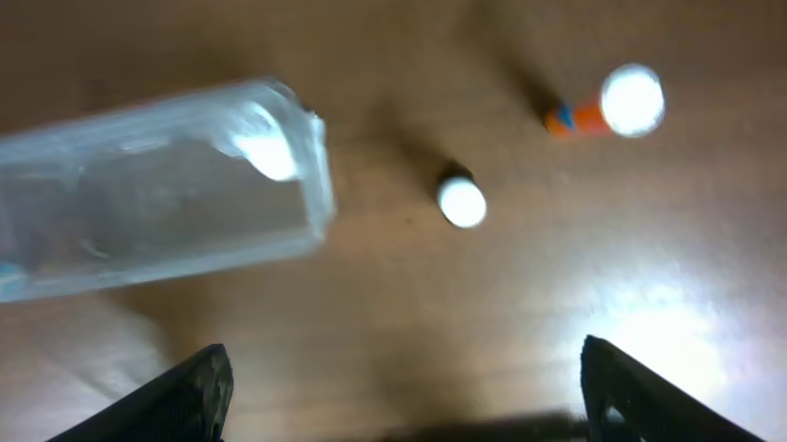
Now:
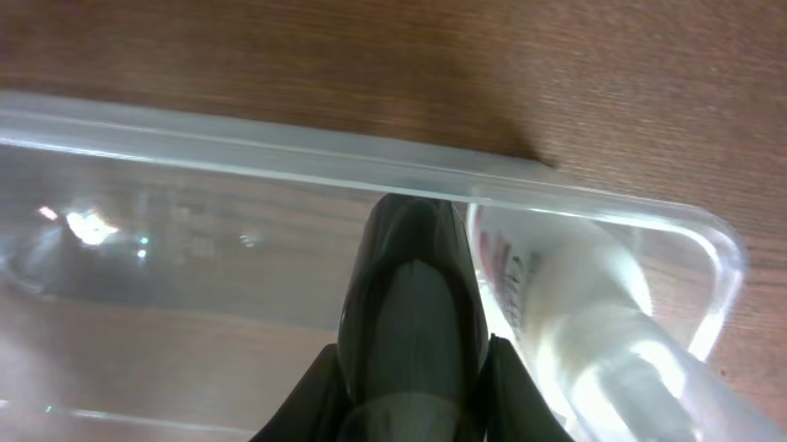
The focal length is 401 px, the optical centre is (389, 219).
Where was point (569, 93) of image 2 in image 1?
[306, 75]
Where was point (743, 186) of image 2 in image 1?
[410, 87]
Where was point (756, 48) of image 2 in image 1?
[377, 27]
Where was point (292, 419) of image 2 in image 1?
on the gripper
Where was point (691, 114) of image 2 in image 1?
[365, 64]
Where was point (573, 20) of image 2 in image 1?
[293, 45]
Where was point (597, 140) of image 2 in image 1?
[328, 91]
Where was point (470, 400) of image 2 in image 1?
on the gripper
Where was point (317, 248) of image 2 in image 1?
[225, 188]
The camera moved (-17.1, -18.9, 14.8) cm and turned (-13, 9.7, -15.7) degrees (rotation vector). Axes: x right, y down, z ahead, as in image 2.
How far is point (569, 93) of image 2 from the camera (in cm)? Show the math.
In image 1: (306, 75)
Lens distortion: small
Without the rotation = (306, 75) rotated by (13, -9.7, 15.7) degrees = (281, -80)
Disparity in x = 281 − 569 = -288 px
Pixels from centre = 281 − 389 = -108 px
Depth = (focal length × move right − pixels from centre × move ahead) / disparity = (401 × (-17.1) − (-108) × 14.8) / (-288) = (-6857.1 − (-1598.4)) / (-288) = -5258.7 / (-288) = 18.3 cm
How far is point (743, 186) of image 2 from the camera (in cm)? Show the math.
In image 1: (410, 87)
Lens distortion: small
Without the rotation = (410, 87) rotated by (13, -9.7, 15.7) degrees = (393, -20)
Disparity in x = 393 − 743 = -350 px
Pixels from centre = 393 − 389 = 4 px
Depth = (focal length × move right − pixels from centre × move ahead) / disparity = (401 × (-17.1) − 4 × 14.8) / (-350) = (-6857.1 − 59.2) / (-350) = -6916.3 / (-350) = 19.8 cm
